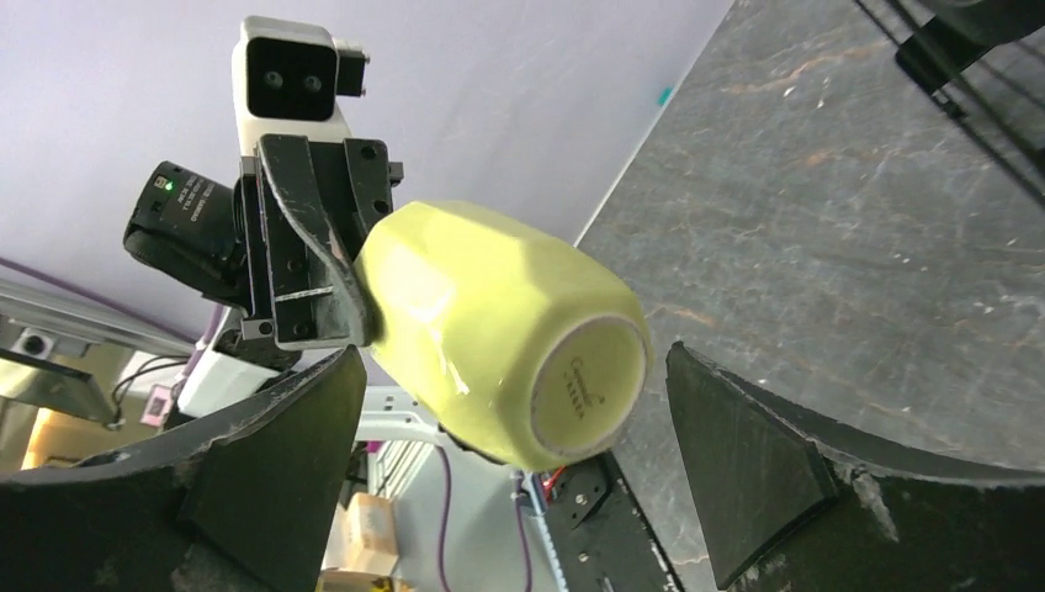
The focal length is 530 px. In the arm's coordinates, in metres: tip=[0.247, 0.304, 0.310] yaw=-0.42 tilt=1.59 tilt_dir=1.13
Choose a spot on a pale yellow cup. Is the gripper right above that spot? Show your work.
Pale yellow cup: pixel (513, 339)
Going straight down, the gripper lands at: (514, 357)
Error right in the image ≈ 0.003 m
Error up in the image ≈ 0.003 m
Image right, in the arm's axes = (cos(yaw), sin(yaw)) = (cos(-0.42), sin(-0.42)) = (0.913, -0.408)
Image up, in the arm's axes = (-sin(yaw), cos(yaw)) = (0.408, 0.913)
Move = error right · image right + error up · image up = 0.003 · (0.913, -0.408) + 0.003 · (0.408, 0.913) = (0.004, 0.002) m
New position = tip + move = (0.247, 0.304) + (0.004, 0.002) = (0.251, 0.306) m
Length of the move = √(0.004² + 0.002²) = 0.004 m
Lined up (within 0.02 m)? 0.004 < 0.02, so yes
